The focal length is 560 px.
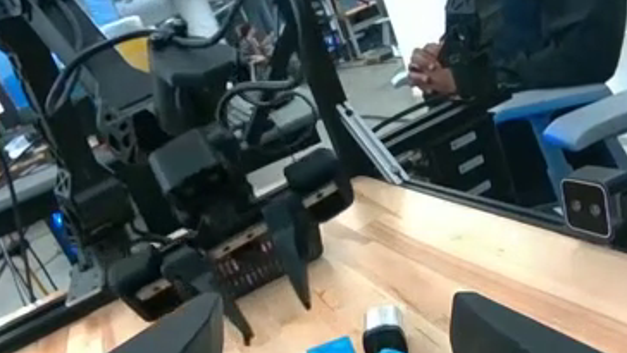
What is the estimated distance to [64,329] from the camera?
0.676 metres

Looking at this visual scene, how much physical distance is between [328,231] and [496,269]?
0.246 meters

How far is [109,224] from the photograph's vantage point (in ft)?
2.302

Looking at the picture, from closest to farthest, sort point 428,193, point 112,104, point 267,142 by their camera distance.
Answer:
point 112,104 → point 428,193 → point 267,142

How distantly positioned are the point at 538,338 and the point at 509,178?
2.761 feet

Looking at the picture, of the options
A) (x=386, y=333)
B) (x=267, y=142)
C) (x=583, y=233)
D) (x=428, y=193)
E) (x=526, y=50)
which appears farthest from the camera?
(x=267, y=142)

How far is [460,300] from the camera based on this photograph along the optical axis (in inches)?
4.04

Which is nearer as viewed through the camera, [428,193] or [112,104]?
[112,104]

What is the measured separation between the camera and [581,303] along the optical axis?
371 millimetres

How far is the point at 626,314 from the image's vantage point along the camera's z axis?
0.346 m

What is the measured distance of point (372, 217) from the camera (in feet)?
2.112

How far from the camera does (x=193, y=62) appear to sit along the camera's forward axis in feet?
1.365

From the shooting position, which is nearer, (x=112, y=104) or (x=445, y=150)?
(x=112, y=104)

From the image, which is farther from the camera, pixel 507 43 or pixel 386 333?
pixel 507 43

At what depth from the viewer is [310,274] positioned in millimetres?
567

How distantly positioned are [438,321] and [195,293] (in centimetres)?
18.0

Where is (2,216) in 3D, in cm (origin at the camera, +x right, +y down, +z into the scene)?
(-60.3, 7.7, 104.8)

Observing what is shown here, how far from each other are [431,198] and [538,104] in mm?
307

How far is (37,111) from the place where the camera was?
2.135 ft

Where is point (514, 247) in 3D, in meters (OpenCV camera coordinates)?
(0.168, 0.060, 0.473)

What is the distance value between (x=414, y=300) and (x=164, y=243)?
0.203 meters

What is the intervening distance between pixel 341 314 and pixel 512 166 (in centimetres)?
51.5

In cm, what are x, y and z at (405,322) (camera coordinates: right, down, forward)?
(7.0, 11.3, 42.5)
